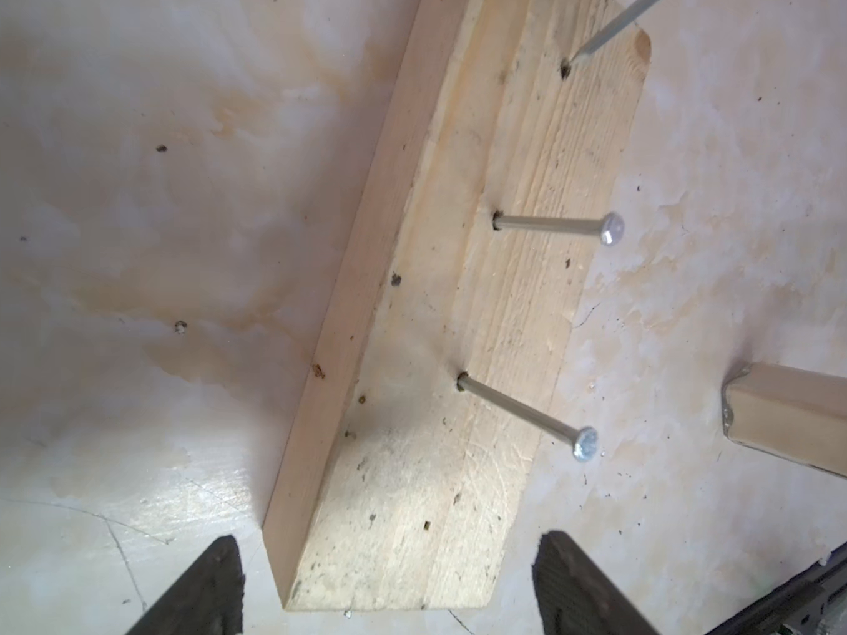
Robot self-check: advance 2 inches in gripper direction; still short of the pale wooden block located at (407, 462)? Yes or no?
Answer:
no
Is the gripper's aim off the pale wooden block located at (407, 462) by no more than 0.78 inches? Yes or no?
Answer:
yes
